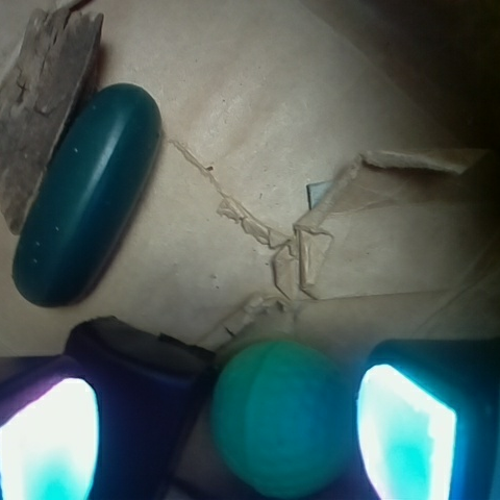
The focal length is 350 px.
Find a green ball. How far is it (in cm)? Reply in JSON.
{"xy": [281, 408], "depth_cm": 7.9}
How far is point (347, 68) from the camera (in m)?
0.11
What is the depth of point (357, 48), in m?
0.11
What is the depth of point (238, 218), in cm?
11.1
